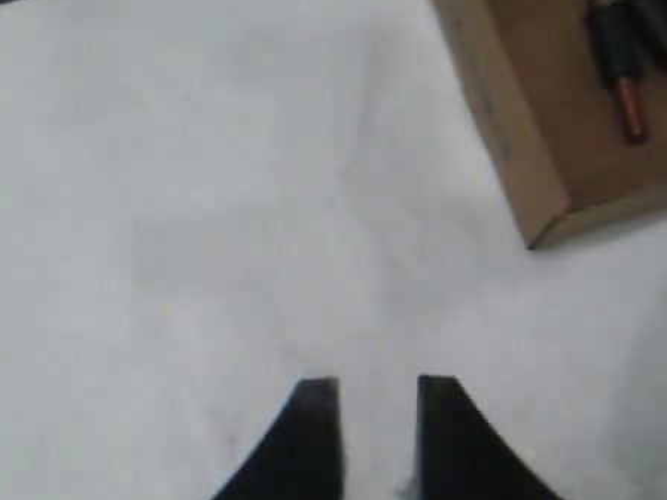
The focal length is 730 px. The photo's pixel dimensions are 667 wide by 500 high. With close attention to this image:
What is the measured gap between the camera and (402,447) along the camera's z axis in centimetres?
29.1

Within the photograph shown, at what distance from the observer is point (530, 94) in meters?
0.33

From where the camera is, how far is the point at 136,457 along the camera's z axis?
29.0 cm

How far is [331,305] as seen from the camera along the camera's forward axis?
30.6cm

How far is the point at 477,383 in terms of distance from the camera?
298 mm

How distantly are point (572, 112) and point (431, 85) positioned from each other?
66 millimetres

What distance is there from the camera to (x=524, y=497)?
80 mm

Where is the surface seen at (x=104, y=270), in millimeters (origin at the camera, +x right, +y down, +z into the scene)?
(-95, 8, 313)

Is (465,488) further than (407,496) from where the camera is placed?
No

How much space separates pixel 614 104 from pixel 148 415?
0.24 meters

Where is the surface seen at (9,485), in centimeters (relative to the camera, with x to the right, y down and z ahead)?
(-12.0, 8.8, 28.6)

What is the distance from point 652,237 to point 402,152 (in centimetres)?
11.5

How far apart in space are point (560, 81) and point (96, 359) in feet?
0.77

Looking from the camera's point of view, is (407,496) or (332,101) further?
(332,101)

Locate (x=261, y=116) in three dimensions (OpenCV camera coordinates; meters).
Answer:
(-0.033, -0.061, 0.335)

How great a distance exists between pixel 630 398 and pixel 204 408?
171mm

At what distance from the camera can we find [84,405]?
0.30 m

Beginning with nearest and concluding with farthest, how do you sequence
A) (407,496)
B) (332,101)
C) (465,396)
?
(465,396)
(407,496)
(332,101)

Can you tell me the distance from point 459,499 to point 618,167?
0.905ft

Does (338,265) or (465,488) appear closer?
(465,488)

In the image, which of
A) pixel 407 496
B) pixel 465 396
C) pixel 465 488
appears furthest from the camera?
pixel 407 496

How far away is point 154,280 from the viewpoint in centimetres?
31.1

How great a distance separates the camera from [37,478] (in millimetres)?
287
